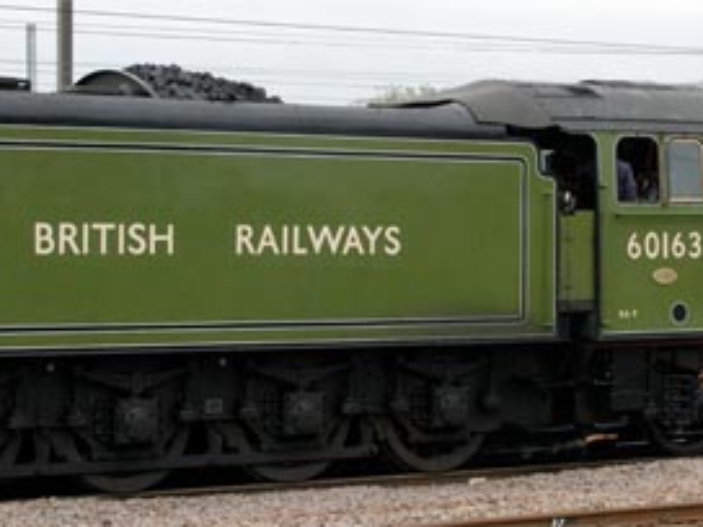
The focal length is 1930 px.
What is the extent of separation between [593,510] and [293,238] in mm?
2810

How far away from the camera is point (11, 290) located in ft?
37.4

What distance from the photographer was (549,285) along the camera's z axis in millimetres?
13010

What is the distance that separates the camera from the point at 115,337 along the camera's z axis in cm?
1167

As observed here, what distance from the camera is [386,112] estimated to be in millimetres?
12719

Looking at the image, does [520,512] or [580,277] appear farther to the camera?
[580,277]

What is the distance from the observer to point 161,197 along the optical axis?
1179 cm

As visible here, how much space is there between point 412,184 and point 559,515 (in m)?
3.27

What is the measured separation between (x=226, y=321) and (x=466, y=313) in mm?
1725

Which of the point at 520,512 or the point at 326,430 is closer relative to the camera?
the point at 520,512

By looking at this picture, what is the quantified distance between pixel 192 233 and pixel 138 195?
418mm

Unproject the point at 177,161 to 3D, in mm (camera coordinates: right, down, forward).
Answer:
(-1044, -615, 11817)

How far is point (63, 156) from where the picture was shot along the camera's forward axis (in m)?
11.5

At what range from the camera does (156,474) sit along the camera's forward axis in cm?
1233

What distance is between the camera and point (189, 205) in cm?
1186

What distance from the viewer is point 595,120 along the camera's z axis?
1316 cm

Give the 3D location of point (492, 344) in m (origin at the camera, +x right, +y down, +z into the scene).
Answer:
(0.95, 0.55, 13.00)

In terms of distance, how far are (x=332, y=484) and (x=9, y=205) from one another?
2.75m

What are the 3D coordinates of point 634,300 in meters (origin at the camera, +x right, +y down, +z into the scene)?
(1.95, 0.26, 13.26)

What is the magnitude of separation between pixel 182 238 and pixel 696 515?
357 cm

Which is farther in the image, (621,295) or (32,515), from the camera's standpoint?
(621,295)
